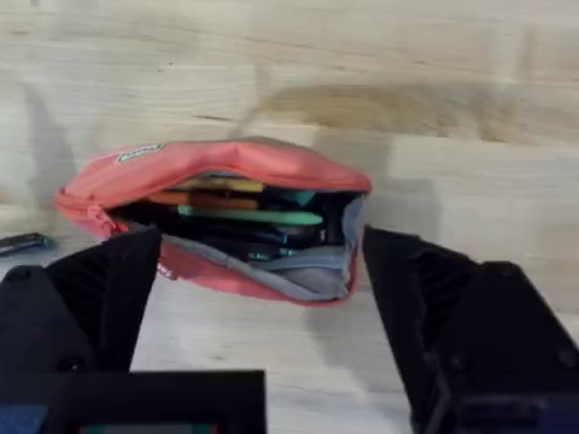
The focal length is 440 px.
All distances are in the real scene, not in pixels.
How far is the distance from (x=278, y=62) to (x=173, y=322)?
0.241 metres

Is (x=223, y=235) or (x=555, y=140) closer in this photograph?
(x=223, y=235)

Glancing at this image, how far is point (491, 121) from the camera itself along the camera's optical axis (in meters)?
0.365

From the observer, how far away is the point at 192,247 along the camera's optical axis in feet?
0.956

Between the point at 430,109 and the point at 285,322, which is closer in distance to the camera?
the point at 430,109

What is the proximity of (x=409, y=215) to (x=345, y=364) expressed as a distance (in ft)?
0.467

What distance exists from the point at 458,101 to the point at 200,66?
0.210 metres

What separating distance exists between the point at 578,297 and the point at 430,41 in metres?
0.245

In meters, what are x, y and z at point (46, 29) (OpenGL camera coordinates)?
(-0.201, 0.156, -0.350)

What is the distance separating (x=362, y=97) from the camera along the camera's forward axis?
36.1 centimetres

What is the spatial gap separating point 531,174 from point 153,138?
31.1 centimetres

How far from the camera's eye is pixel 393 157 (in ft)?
1.208

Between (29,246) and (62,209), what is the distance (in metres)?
0.110

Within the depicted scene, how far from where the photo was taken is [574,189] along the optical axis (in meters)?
0.373

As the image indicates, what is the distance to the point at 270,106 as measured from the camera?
1.186 feet

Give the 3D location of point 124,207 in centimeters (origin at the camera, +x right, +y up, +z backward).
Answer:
(-12.4, 0.7, -32.4)

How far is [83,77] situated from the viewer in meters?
0.356

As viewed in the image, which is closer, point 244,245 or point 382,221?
point 244,245

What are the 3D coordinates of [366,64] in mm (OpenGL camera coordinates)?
(61, 123, -357)

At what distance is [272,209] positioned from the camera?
13.33 inches

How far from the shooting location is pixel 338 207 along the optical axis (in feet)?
1.100
